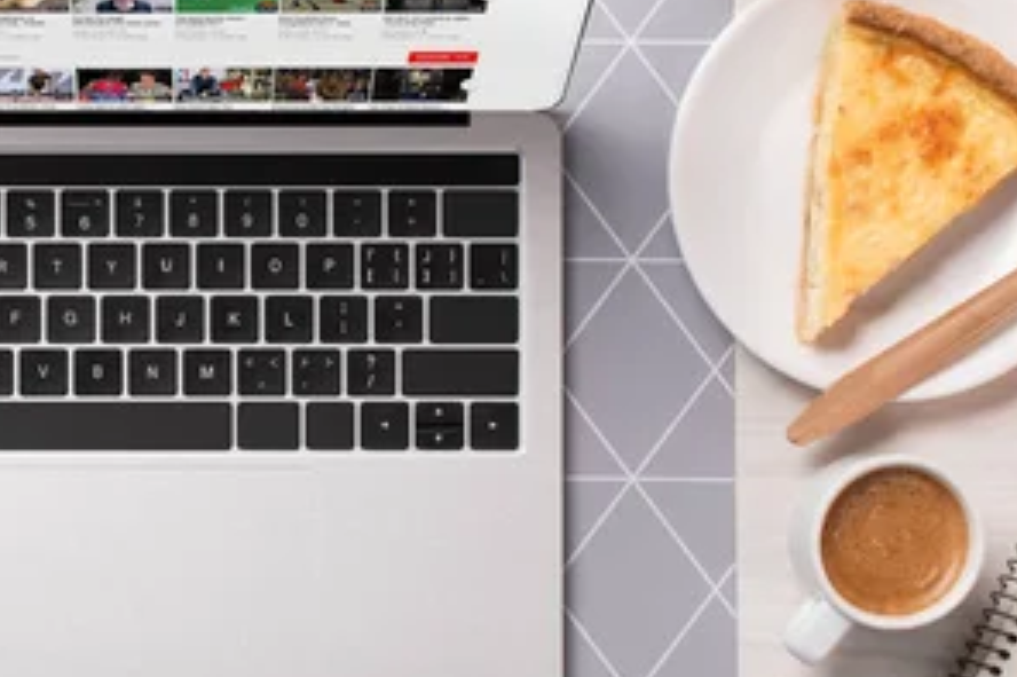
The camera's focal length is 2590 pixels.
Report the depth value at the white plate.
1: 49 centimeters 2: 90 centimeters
2
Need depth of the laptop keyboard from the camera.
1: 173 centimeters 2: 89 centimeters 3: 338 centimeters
2
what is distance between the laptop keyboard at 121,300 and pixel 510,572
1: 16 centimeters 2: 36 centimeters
1
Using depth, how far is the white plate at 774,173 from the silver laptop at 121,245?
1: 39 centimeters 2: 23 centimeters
2
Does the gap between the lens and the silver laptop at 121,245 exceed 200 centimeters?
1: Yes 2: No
2
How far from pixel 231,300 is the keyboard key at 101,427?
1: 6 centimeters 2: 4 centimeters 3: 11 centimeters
1
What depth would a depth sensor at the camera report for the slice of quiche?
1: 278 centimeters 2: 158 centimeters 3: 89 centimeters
3
